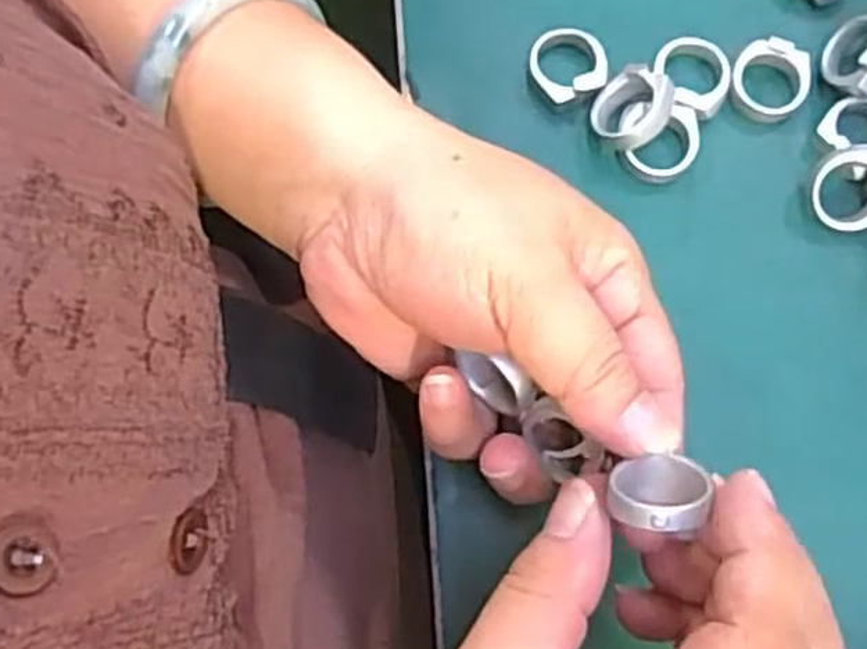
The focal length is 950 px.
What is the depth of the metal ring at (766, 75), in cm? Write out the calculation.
Edge pixels: (770, 37), (770, 123)
Physical size ≈ 2.9 cm
Size in the image = 123 - 37 = 86 px
Distance from the camera = focal length × physical size / size in the image = 950 × 2.9 / 86 = 32.0 cm
